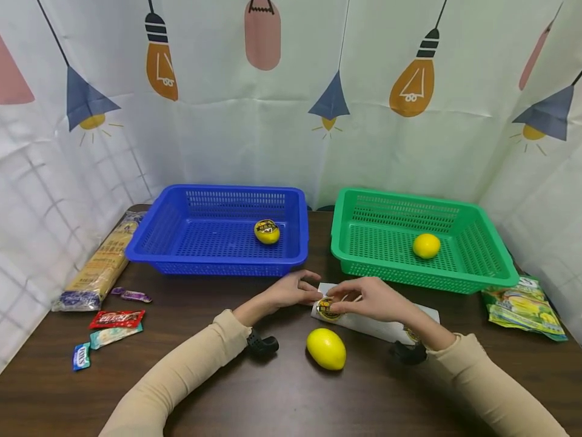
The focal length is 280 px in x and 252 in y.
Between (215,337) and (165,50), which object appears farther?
(165,50)

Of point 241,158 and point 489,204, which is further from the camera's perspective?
point 489,204

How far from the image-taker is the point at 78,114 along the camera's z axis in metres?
0.574

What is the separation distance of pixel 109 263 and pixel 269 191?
0.402 meters

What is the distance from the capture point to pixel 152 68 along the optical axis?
1.983ft

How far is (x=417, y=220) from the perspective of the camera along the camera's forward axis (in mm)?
747

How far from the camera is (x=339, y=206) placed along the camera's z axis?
66.4 cm

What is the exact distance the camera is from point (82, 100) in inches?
22.45

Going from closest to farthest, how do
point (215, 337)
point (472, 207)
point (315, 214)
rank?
point (215, 337), point (472, 207), point (315, 214)

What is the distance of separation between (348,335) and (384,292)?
14.7cm

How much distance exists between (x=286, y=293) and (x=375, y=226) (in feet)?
1.219

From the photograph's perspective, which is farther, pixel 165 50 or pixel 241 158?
pixel 241 158

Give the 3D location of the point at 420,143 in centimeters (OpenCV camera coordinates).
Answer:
(31.2, -20.2, 67.9)

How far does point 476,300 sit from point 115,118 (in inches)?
36.54

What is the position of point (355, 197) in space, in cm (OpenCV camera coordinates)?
(16.6, -5.9, 72.7)

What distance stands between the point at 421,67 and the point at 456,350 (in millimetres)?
564

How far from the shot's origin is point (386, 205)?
739 mm

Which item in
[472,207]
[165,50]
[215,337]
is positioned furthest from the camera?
[472,207]

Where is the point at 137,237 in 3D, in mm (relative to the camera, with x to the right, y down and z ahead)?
(-305, 42, 560)

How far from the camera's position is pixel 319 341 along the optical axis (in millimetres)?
472

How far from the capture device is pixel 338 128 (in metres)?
0.692

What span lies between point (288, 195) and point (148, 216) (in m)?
0.331

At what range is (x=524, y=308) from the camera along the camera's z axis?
54.9cm
